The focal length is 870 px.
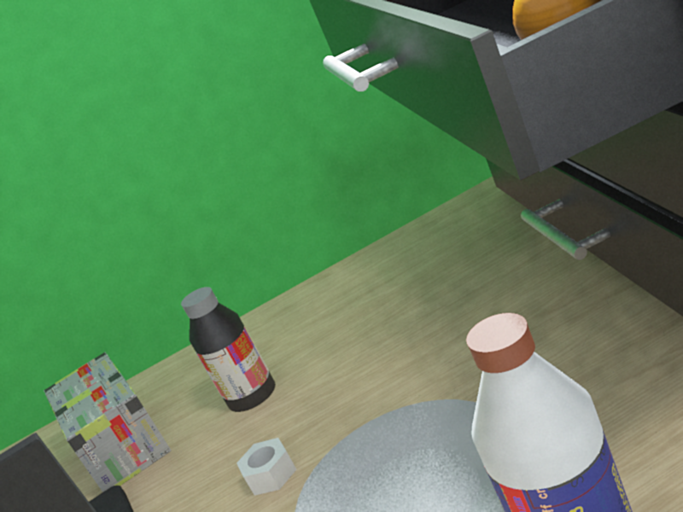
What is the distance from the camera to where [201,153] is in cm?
102.5

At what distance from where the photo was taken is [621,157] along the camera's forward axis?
0.606m

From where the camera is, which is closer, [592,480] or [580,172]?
[592,480]

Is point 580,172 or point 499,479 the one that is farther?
point 580,172

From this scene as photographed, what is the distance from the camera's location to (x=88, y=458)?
76.0cm

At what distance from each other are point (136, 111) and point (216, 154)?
0.344 feet

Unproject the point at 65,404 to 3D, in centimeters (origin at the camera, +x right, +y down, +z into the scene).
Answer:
(-25.5, 13.7, 80.7)

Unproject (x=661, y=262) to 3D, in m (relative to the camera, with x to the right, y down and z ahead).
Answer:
(0.229, 0.005, 0.626)

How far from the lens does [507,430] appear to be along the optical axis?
417 mm

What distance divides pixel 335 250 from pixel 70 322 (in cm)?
33.5

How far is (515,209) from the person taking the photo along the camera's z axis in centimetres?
93.2

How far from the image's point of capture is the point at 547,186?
0.788m

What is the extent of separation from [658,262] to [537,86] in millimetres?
241

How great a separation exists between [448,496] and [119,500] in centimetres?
30.0

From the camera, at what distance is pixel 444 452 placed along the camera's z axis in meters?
0.635

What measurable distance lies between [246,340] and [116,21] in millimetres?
403

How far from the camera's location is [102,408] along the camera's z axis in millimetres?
769

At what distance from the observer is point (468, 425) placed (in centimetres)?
63.6

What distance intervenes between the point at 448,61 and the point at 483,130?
0.140 feet

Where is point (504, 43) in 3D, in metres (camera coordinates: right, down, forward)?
(0.128, -0.167, 0.687)

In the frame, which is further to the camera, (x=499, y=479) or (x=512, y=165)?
(x=512, y=165)

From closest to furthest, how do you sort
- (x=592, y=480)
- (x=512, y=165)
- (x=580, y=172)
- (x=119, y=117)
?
(x=592, y=480), (x=512, y=165), (x=580, y=172), (x=119, y=117)

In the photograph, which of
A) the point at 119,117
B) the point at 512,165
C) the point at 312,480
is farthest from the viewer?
the point at 119,117
